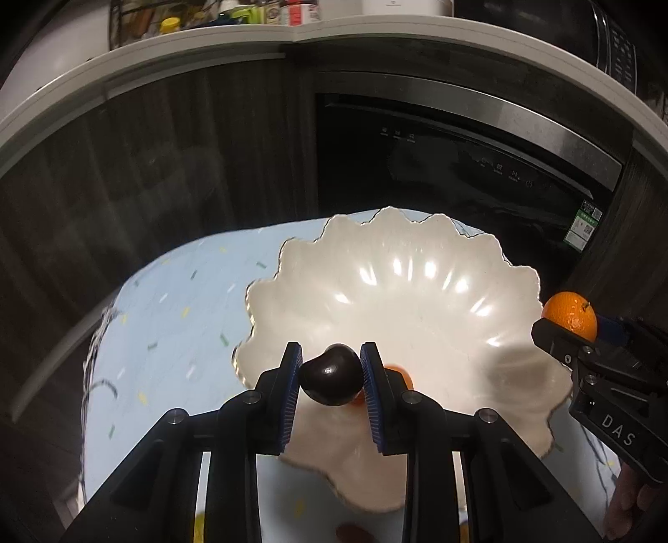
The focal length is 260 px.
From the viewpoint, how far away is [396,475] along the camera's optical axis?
13.7 cm

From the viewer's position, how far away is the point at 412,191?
0.454 metres

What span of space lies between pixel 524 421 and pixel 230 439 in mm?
207

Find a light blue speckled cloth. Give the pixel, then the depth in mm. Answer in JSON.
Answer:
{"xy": [175, 318], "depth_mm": 258}

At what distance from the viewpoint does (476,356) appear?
0.214 m

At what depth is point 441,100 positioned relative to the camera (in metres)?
0.299

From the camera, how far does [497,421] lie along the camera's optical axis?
0.057 meters

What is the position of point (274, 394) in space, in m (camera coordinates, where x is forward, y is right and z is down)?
(0.078, -0.018, 0.036)

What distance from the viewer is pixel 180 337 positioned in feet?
0.789

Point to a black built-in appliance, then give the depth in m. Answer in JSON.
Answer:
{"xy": [459, 158], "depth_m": 0.348}

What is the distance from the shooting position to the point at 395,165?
0.439 metres

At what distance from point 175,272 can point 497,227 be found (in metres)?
0.521

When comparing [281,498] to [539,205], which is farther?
[539,205]

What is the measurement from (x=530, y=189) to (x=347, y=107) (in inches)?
14.41

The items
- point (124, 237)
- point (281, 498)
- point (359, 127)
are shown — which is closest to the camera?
point (281, 498)

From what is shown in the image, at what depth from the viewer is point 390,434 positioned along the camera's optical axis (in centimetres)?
6.2

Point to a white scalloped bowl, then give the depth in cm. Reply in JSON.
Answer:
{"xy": [418, 292], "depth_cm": 26.9}

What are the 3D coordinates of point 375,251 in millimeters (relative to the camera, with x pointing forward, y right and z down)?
(275, 50, -36)

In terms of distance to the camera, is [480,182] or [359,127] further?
[359,127]

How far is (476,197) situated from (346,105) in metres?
0.302

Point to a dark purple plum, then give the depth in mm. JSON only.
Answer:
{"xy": [330, 381], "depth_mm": 101}
